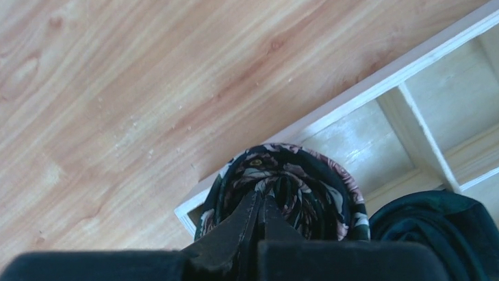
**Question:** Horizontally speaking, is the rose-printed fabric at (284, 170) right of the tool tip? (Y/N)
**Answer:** Y

